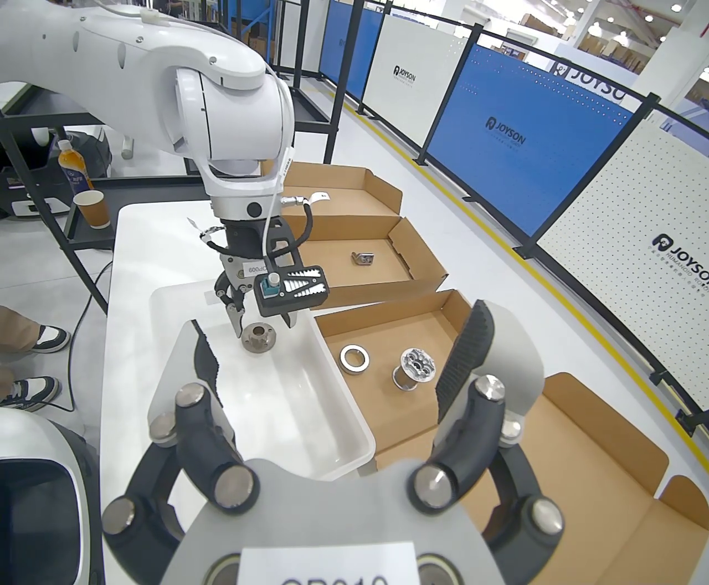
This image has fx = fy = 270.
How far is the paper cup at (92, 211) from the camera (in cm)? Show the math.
Real size ≈ 9.6 cm
Opposite edges: (86, 190), (98, 229)
Size in the image = sqrt((98 - 86)^2 + (229 - 190)^2) = 41 px
Distance = focal length * real size / size in the image = 270 * 9.6 / 41 = 63.2 cm
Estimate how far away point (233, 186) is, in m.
0.252
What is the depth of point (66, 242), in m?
0.588
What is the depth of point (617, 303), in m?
0.937
